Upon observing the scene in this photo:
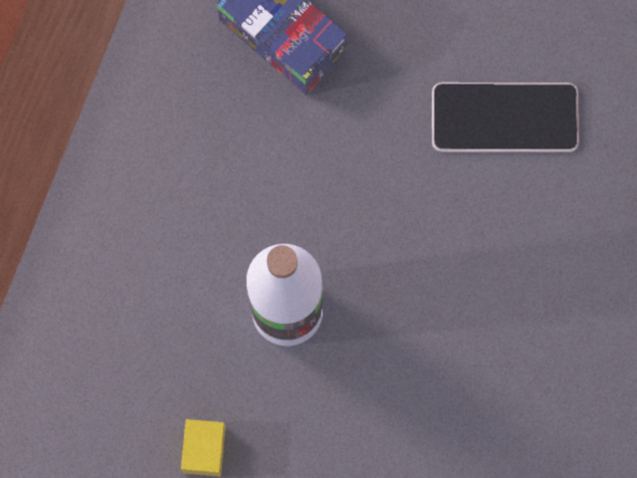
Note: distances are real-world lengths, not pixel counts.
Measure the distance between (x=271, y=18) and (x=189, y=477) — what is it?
1.635ft

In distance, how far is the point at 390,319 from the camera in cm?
294.0

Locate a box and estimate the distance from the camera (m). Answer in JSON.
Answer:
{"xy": [288, 37], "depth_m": 2.927}

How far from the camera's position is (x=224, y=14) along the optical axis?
9.693ft

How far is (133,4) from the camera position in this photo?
3009 mm

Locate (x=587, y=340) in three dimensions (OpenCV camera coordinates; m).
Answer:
(0.289, 0.108, 2.935)

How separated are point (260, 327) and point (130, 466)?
0.205 metres

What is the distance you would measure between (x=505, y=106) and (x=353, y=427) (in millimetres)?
388

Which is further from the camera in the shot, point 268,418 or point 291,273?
point 268,418

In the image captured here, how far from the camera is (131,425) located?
9.581 feet

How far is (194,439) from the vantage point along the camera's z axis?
2877 millimetres

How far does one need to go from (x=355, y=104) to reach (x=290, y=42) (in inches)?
4.41

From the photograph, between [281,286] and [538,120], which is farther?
[538,120]

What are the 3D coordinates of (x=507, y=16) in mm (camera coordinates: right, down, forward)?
(207, -244, 3003)

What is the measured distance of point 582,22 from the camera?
3.001m

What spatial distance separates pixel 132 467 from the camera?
114.64 inches

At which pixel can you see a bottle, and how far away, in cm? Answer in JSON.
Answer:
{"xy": [285, 294], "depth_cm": 271.7}

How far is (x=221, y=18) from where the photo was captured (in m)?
2.985

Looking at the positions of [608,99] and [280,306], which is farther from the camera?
[608,99]
